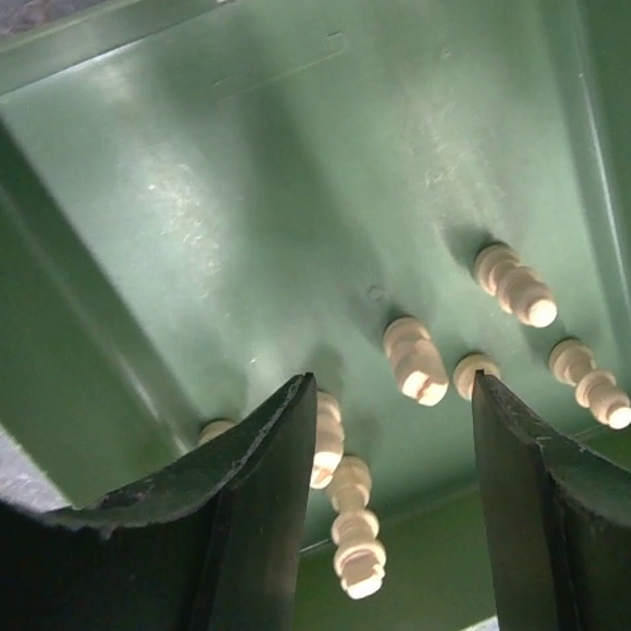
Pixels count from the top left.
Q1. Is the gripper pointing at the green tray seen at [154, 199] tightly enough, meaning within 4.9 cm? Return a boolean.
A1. false

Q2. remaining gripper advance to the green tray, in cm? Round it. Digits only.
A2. 6

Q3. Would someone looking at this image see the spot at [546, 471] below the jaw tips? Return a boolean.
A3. true

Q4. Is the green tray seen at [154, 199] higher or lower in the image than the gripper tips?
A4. higher

